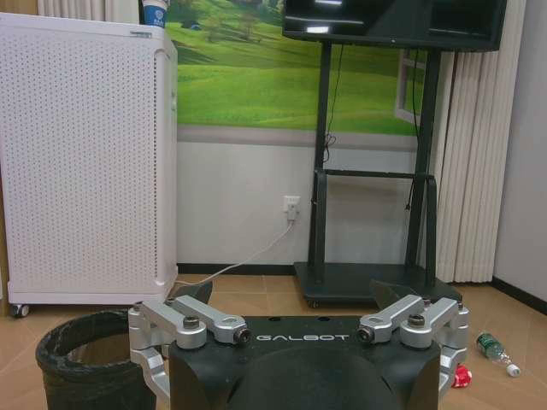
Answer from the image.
shallower of the spot at 244,51 and the bottle near 495,347 ... The bottle near 495,347
the spot at 228,102 depth from viewpoint ... 5 ft
the bottle near 495,347 distance from the spot at 445,93 ... 4 ft
distance camera to the spot at 193,148 ... 5 ft
